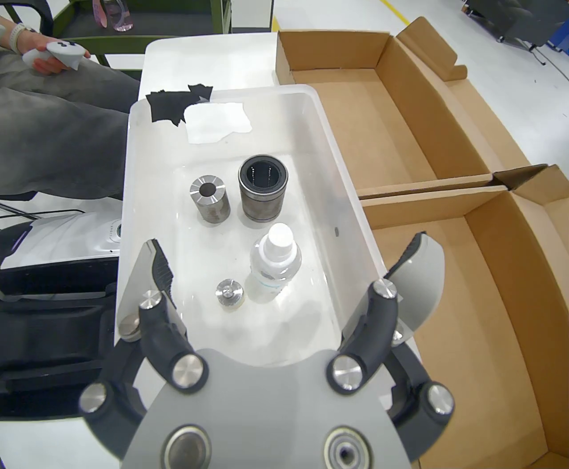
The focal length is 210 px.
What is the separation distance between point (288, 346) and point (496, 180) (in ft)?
1.054

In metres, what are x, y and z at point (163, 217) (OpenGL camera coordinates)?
(-0.145, 0.009, -0.264)

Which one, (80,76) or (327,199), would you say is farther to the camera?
(80,76)

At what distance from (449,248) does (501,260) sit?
0.062 m

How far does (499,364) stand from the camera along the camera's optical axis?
22.3 cm

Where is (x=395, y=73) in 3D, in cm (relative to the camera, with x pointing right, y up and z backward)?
(21.1, 27.5, -36.8)

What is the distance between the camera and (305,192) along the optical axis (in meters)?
0.293

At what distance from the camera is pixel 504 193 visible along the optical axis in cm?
24.1

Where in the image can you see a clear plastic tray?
[337,176]

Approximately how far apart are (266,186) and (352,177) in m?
0.134

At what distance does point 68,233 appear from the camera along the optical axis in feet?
1.577

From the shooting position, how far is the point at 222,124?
253mm

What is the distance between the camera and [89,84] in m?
0.441

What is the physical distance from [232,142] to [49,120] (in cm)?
40.0

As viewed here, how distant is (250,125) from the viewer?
10.38 inches

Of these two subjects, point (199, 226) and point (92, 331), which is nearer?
point (199, 226)

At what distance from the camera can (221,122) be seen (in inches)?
9.87

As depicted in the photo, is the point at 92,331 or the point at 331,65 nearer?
the point at 331,65
